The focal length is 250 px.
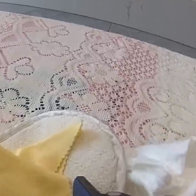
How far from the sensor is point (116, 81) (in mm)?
325

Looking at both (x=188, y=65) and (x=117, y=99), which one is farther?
(x=188, y=65)

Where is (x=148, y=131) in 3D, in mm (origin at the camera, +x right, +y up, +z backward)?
(55, -34, -268)

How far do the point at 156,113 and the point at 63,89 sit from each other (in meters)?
0.111

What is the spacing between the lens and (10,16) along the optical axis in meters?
0.449

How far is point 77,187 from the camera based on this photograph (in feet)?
0.385

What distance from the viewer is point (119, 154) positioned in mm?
176

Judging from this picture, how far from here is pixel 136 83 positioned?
0.332 m

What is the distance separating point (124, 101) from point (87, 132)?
0.377 ft

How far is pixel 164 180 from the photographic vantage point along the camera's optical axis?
139 mm

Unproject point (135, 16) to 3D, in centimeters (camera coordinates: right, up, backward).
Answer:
(25.3, 49.5, -152.5)

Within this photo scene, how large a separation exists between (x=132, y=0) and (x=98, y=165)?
146.2 cm

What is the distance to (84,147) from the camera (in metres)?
0.181

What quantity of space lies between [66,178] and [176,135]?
6.04 inches

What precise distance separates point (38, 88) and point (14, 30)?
6.54 inches

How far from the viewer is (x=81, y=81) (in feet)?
1.017

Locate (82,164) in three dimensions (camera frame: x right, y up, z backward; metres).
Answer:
(-0.010, -0.045, -0.172)

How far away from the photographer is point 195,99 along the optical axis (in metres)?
0.336

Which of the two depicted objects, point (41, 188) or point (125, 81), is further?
point (125, 81)

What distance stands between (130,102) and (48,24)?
23.0 cm

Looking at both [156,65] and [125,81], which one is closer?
[125,81]

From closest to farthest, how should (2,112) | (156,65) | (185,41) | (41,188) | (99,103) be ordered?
(41,188) < (2,112) < (99,103) < (156,65) < (185,41)

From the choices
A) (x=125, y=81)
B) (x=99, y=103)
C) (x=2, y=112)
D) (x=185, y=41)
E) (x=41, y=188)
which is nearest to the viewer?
(x=41, y=188)
